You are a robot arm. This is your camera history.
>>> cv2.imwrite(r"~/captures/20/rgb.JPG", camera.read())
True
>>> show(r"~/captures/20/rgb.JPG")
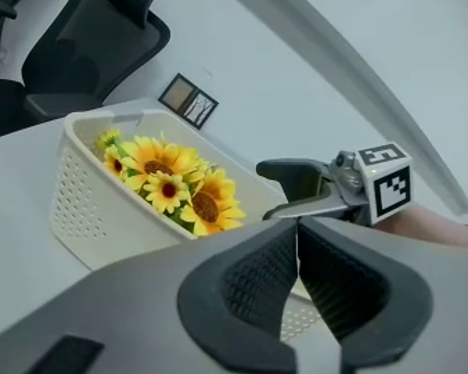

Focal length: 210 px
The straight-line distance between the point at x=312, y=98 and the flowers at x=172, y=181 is 90.2 cm.
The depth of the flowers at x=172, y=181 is 18.6 cm.
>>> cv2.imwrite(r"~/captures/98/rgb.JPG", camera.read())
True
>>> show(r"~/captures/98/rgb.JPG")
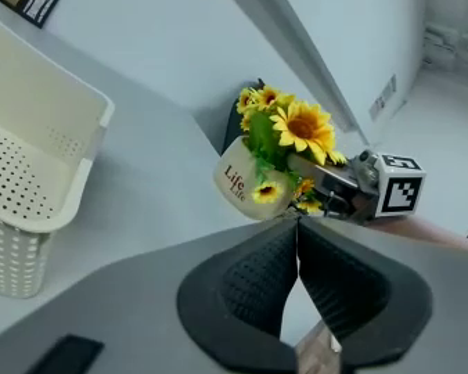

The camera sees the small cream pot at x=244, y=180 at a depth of 27.1 cm.
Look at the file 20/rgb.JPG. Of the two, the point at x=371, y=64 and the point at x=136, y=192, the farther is the point at x=371, y=64.
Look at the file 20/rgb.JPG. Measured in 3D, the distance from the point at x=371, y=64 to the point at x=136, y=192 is 97.4 cm.
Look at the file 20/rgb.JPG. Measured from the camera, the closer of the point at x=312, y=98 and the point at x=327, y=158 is the point at x=312, y=98.
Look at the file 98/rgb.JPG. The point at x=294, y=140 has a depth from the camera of 22.8 cm.
